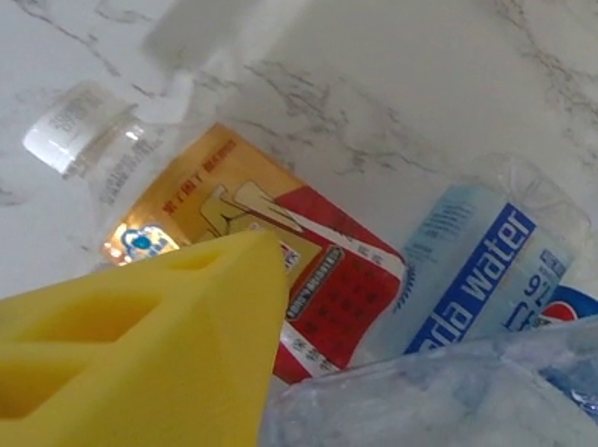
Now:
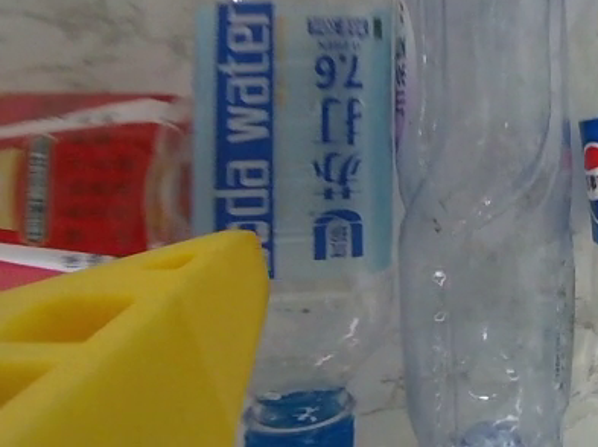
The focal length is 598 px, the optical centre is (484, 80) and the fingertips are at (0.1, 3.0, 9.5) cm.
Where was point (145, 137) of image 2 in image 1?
[391, 286]
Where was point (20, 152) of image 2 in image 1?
[320, 250]
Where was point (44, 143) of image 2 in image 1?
[336, 253]
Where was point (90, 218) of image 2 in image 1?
[329, 323]
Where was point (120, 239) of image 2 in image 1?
[337, 350]
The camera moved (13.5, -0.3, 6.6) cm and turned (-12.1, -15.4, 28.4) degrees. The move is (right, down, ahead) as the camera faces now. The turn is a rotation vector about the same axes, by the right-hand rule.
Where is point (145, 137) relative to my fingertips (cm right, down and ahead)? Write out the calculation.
Match in image 1: (391, 286)
Lens distortion: small
Without the rotation = (391, 286) rotated by (12.1, 15.4, -28.4) degrees = (623, 138)
Shift in x = 623 - 145 = 478 px
Pixels from centre = 623 - 484 = 139 px
Depth = (focal length * move right - pixels from centre * move ahead) / shift = (598 * 13.5 - 139 * 6.6) / 478 = (8073 - 917.4) / 478 = 7155.6 / 478 = 15.0 cm
Right of the camera = (x - centre x) * depth / focal length = (145 - 484) * 15.0 / 598 = -8.5 cm
Down from the camera = (y - centre y) * depth / focal length = (137 - 80) * 15.0 / 598 = 1.4 cm
From the fingertips = (right, down, depth) - fingertips = (-8.5, 1.4, 15.0) - (0.1, 3.0, 9.5) = (-8.6, -1.6, 5.5) cm
Is that point where the fingertips would close? no
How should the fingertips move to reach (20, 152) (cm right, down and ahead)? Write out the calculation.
Match in image 1: (320, 250)
Lens distortion: small
Without the rotation = (320, 250) rotated by (12.1, 15.4, -28.4) degrees = (546, 137)
Shift in x = 546 - 20 = 526 px
Pixels from centre = 546 - 484 = 62 px
Depth = (focal length * move right - pixels from centre * move ahead) / shift = (598 * 13.5 - 62 * 6.6) / 526 = (8073 - 409.2) / 526 = 7663.8 / 526 = 14.6 cm
Right of the camera: about -11.5 cm
Down from the camera: about 1.8 cm
From the fingertips = (right, down, depth) - fingertips = (-11.5, 1.8, 14.6) - (0.1, 3.0, 9.5) = (-11.6, -1.2, 5.1) cm
Is that point where the fingertips would close? no
